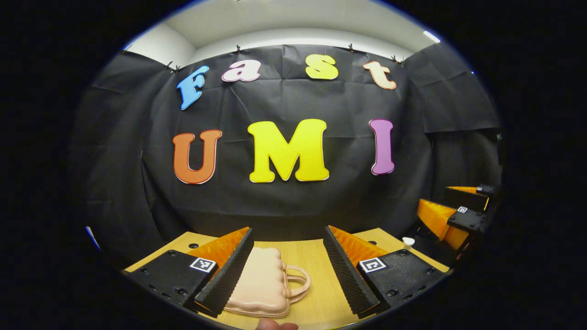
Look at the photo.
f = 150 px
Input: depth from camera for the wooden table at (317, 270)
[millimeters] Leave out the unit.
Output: 418
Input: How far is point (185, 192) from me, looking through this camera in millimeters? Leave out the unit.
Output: 551
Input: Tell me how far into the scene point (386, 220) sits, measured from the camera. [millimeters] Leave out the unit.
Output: 602
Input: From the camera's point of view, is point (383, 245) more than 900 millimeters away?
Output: no
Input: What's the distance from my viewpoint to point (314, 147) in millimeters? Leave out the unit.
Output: 580
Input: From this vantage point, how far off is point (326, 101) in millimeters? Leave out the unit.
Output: 579
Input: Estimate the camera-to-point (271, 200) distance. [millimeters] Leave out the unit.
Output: 572
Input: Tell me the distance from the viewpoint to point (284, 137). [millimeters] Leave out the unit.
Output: 575
